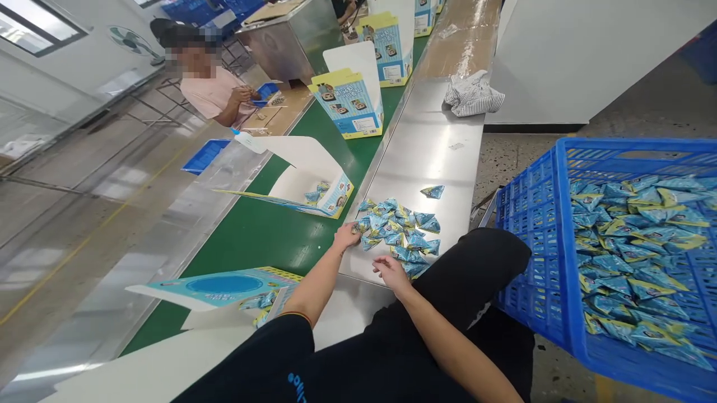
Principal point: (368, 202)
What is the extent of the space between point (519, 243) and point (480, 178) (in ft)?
4.26

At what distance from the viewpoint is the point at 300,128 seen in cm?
108.3

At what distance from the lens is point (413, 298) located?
0.36m

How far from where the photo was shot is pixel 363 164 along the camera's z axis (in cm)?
84.8

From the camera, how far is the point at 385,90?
1015mm

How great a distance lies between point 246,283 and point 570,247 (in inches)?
28.87

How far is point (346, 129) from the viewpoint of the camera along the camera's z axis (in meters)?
0.84

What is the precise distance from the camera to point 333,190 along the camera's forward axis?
23.41 inches

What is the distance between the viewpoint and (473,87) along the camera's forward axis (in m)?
0.76

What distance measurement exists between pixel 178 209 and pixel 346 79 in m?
1.27

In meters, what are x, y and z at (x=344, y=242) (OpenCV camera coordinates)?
(-0.071, 0.155, 0.518)

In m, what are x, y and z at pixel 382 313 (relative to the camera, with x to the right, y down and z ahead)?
(0.036, 0.386, 0.458)

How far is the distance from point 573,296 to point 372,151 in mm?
862

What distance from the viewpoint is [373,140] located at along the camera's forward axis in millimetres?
879

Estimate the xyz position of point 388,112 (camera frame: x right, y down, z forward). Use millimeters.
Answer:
(107, -655, 960)

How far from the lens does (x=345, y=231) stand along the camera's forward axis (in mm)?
572
